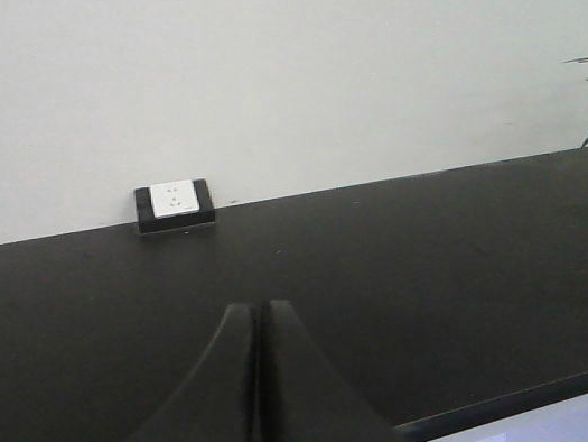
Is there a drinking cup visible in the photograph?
No, there is no drinking cup visible in the photograph.
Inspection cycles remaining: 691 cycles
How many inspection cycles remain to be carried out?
There are 691 inspection cycles remaining.
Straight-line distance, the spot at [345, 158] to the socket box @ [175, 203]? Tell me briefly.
It comes to 15.7 inches.
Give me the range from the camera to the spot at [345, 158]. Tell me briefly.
The spot at [345, 158] sits about 48.2 inches away.
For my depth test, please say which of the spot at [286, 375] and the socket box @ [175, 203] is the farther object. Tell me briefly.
The socket box @ [175, 203], by depth.
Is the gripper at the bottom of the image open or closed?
It appears closed.
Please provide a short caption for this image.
Power socket on a dark tabletop
